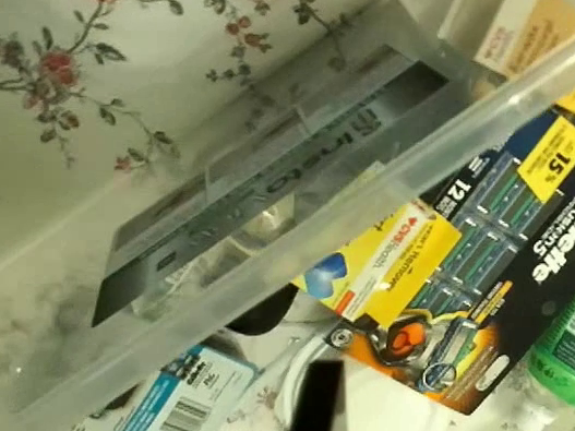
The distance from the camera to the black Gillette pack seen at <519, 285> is 510mm.
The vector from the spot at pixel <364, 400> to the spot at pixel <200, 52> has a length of 254mm.
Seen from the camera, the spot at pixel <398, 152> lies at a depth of 253mm.
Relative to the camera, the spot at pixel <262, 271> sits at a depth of 222mm.
